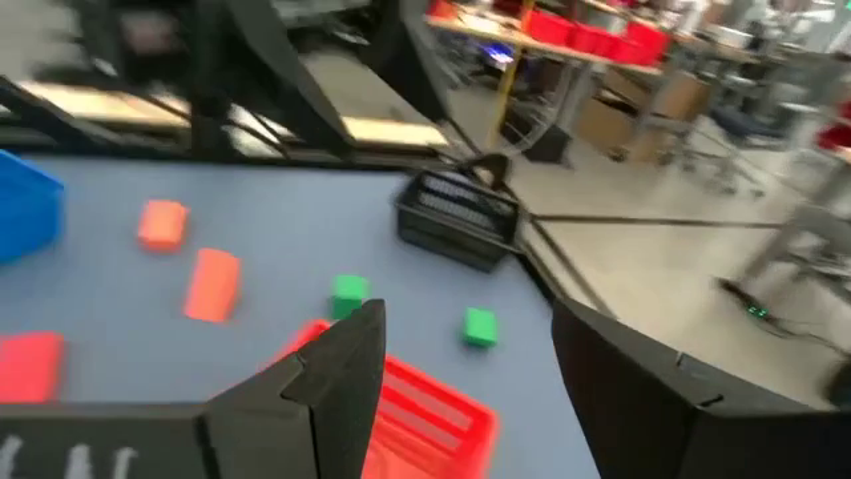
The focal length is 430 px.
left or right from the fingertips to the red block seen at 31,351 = left
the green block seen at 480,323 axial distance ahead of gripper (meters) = 0.260
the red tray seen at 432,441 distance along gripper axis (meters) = 0.153
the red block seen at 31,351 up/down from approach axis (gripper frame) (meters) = 0.116 down
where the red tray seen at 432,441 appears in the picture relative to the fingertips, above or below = below
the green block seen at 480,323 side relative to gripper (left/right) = right
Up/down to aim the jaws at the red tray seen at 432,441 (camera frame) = down
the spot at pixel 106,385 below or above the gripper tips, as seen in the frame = below
